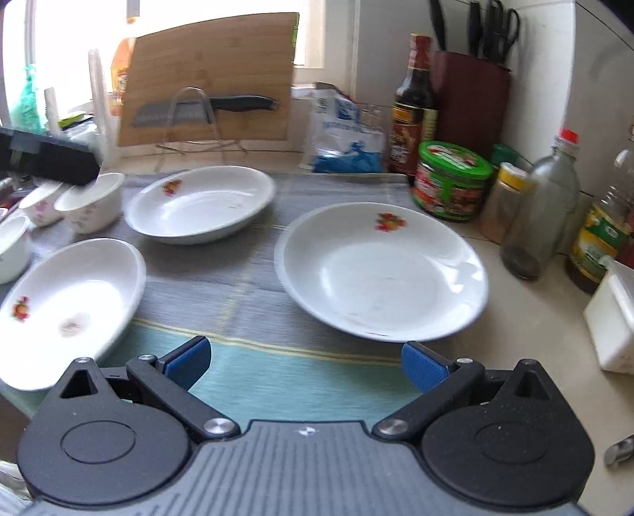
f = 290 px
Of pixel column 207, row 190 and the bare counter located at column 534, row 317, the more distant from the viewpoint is pixel column 207, row 190.
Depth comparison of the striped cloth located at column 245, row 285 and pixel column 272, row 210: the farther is pixel column 272, row 210.
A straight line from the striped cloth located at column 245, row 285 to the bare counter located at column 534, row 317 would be 28.0 centimeters long.
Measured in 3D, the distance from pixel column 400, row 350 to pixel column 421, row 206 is 23.4 centimeters.
